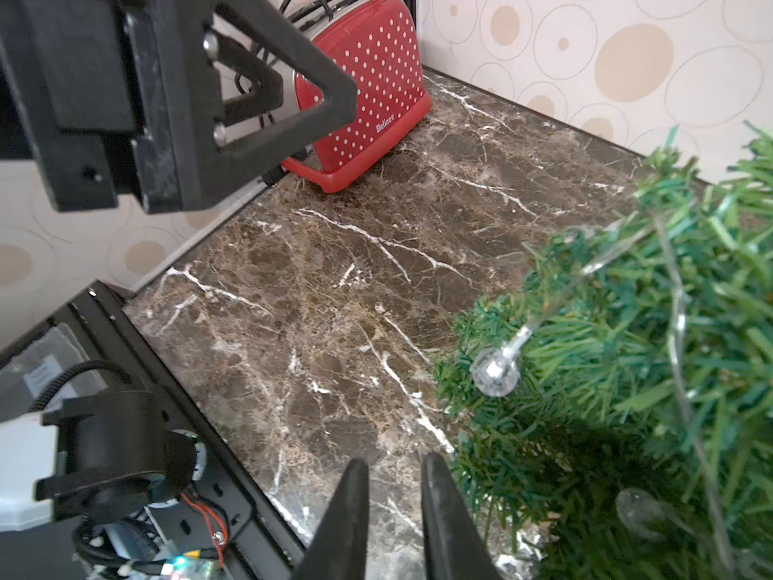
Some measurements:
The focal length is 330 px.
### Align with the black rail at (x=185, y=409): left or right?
left

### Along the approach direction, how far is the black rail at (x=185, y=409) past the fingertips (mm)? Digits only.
229

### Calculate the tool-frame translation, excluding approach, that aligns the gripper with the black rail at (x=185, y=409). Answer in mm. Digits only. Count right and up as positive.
[-258, -215]

